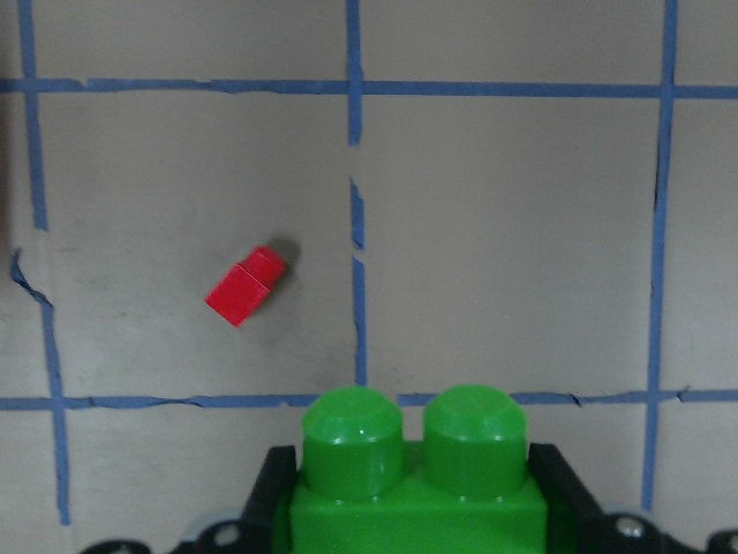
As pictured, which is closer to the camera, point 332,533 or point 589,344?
point 332,533

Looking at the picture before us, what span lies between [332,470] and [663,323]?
0.38 m

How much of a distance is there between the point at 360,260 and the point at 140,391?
0.661ft

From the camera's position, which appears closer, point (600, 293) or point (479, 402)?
point (479, 402)

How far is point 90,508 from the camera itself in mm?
428

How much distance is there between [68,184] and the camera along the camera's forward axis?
39.7 centimetres

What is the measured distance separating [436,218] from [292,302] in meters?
0.13

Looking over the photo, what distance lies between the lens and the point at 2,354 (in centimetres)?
41.0

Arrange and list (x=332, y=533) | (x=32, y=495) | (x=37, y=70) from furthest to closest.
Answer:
(x=32, y=495), (x=37, y=70), (x=332, y=533)

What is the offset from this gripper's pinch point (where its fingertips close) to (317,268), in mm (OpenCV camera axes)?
(-56, -64, 253)

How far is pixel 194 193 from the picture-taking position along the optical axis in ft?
1.32

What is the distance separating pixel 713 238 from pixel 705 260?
1.8 centimetres

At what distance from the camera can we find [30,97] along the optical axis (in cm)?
38.9

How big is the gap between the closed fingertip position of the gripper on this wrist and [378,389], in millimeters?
269

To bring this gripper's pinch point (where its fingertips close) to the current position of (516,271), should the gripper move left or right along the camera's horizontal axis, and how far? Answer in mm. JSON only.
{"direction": "right", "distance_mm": 99}

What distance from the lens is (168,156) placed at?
0.40m

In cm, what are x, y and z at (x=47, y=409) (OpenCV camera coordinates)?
(-25.8, 10.7, 41.7)

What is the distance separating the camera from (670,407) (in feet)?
1.44

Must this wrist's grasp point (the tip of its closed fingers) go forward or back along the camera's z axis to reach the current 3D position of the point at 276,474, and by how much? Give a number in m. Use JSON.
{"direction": "back", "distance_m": 0.025}

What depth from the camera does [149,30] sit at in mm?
386

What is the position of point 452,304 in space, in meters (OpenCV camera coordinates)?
(0.060, 0.024, 0.420)

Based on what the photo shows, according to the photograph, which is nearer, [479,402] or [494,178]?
[479,402]

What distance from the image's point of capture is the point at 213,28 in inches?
15.27

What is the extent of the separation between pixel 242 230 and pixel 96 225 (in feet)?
0.36

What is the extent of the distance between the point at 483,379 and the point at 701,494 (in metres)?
0.22

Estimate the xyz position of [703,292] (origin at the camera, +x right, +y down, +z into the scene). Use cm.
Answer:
(26.4, 1.5, 42.7)

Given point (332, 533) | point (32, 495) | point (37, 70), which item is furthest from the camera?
point (32, 495)
